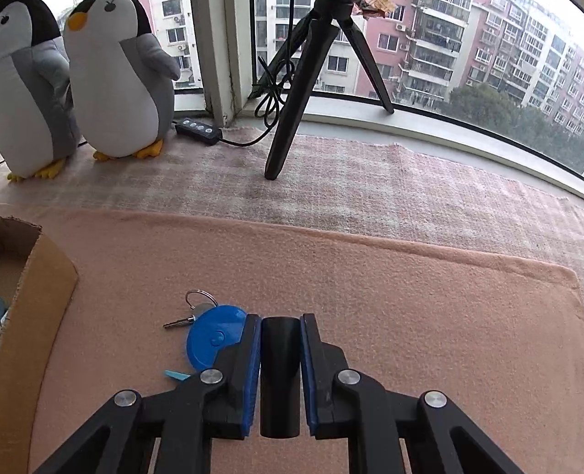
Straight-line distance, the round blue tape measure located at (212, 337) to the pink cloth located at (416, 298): 15 cm.
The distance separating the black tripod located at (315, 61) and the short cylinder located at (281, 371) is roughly 23 cm.
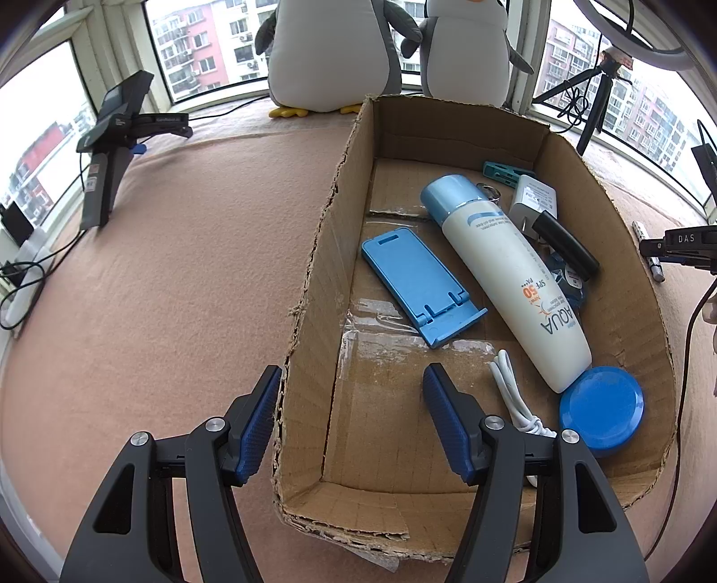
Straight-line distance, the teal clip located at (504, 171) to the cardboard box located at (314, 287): 20 cm.
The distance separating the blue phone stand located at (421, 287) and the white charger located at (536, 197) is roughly 11 cm.
